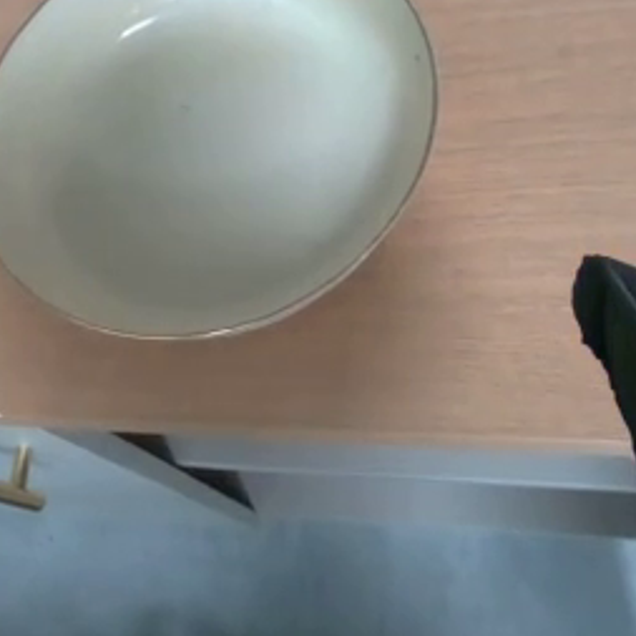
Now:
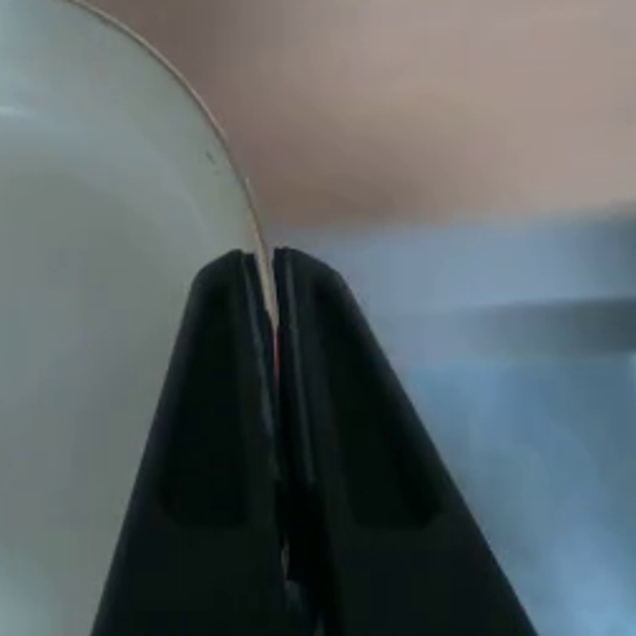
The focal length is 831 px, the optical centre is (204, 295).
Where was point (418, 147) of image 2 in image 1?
[572, 377]
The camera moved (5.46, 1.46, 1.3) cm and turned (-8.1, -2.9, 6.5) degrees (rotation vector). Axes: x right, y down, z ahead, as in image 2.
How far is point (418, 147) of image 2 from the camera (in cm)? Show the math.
Match in image 1: (572, 377)
Lens distortion: small
Corrected for the turn = (572, 377) rotated by (8.1, 2.9, -6.5) degrees = (624, 214)
Disparity in x = 624 - 418 = 206 px
Pixels from centre = 624 - 204 = 420 px
Depth = (focal length · move right - pixels from centre · move ahead) / disparity = (831 · 5.46 - 420 · 1.3) / 206 = (4537.26 - 546) / 206 = 3991.26 / 206 = 19.4 cm
